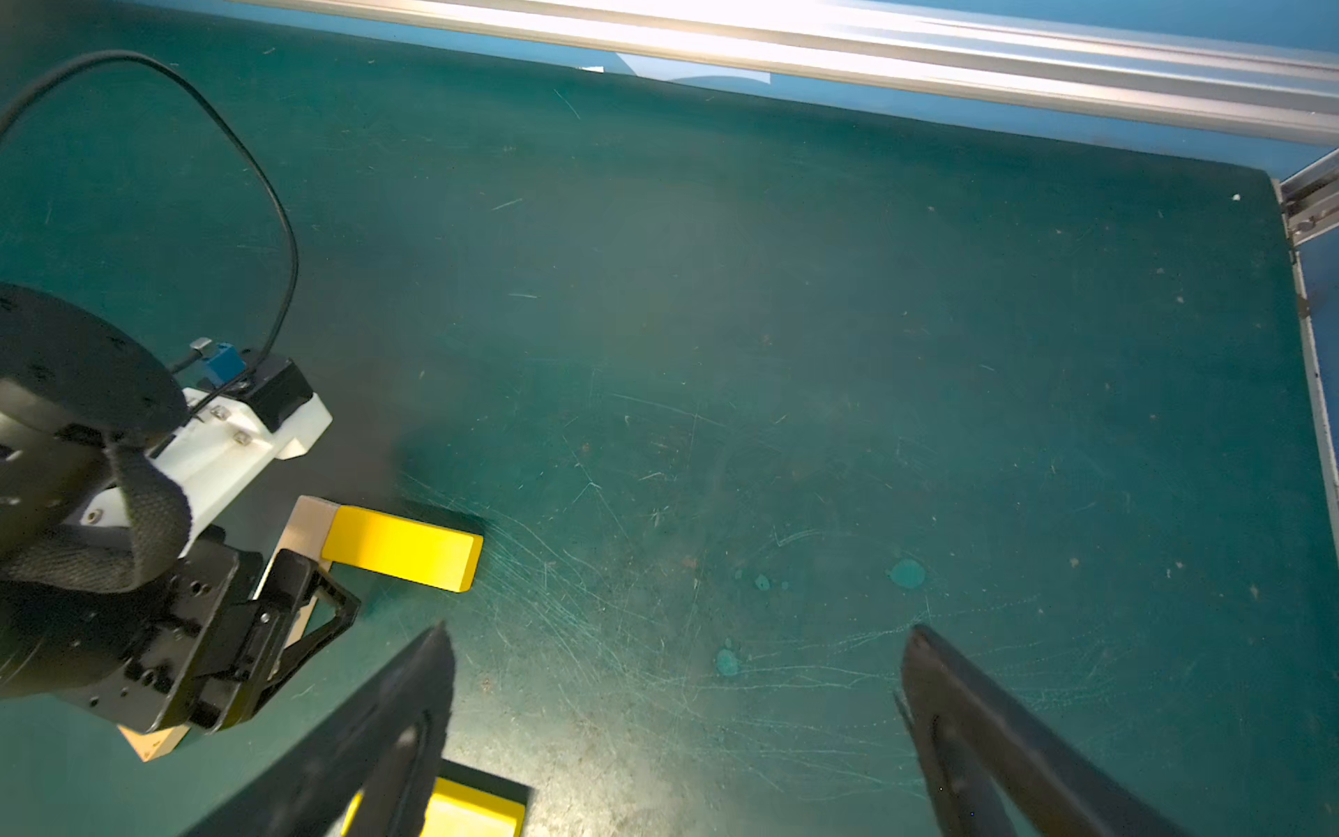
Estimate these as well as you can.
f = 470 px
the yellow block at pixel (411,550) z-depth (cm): 28.5
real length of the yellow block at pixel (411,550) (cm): 9.5
